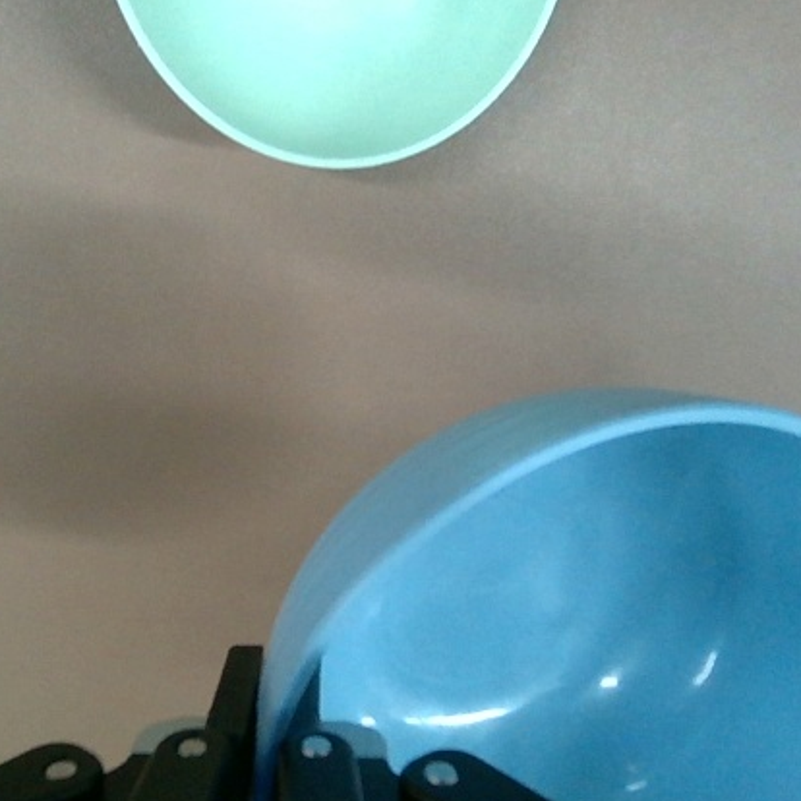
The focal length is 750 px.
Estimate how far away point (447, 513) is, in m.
0.114
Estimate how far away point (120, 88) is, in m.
0.262
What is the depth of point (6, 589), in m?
0.337
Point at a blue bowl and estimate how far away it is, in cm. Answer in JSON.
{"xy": [643, 598], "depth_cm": 18.6}
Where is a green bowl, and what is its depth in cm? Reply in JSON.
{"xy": [320, 62], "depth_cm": 25.7}
